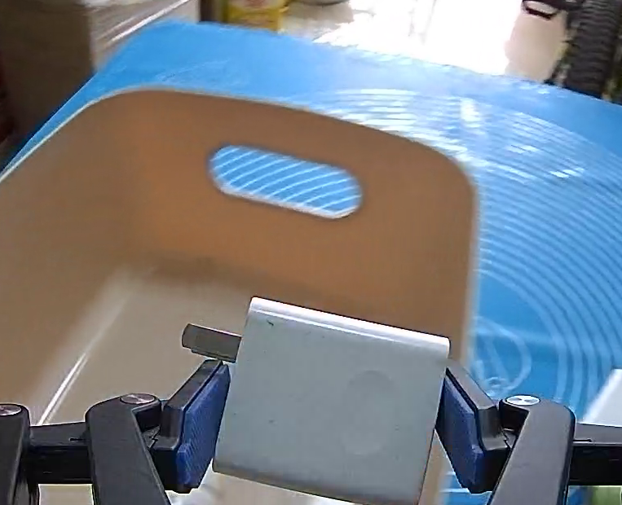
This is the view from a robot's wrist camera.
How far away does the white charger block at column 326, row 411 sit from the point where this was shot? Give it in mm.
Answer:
116 millimetres
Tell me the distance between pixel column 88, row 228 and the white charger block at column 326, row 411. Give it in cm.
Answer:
23.9 centimetres
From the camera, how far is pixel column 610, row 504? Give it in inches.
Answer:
9.2 inches
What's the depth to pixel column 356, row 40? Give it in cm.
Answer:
158.5 centimetres
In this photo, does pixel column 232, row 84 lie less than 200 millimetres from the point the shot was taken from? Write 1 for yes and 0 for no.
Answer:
0
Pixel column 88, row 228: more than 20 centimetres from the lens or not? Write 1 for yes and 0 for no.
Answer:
1
